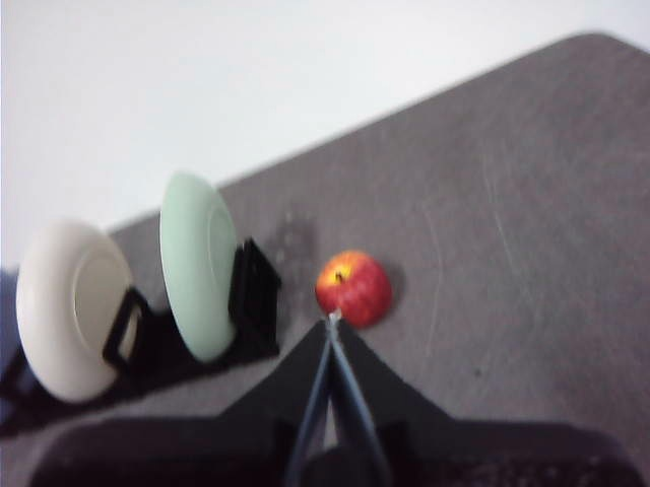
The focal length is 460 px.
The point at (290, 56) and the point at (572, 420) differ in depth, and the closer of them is the point at (572, 420).
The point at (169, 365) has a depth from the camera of 49.1 cm.
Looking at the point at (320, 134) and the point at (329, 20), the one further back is the point at (320, 134).
